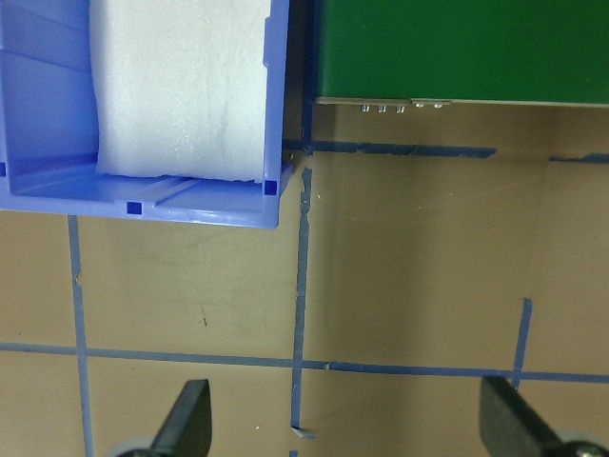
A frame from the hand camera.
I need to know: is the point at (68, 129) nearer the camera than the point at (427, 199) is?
yes
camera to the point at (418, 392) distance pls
Depth: 19.5 inches.
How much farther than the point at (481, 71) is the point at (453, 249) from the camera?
4.3 inches farther.
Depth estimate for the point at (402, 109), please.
Maybe 16.4 inches.
